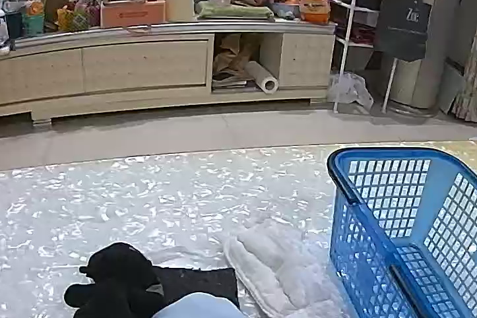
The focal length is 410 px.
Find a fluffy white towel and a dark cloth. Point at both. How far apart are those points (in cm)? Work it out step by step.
Fluffy white towel: pixel (271, 260), depth ≈ 44.2 cm
Dark cloth: pixel (205, 280), depth ≈ 42.2 cm
Difference across the image ≈ 7.3 cm
Depth difference = 44.2 − 42.2 = 2.0 cm
Straight-line distance = √(difference across the image² + depth difference²) = √(7.3² + 2.0²) = 7.6 cm
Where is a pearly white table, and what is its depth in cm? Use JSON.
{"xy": [0, 227], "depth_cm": 45.8}
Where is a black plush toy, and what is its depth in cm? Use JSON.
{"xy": [119, 293], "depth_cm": 35.5}
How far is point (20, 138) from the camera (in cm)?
145.3
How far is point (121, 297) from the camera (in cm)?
35.4
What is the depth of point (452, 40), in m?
2.00
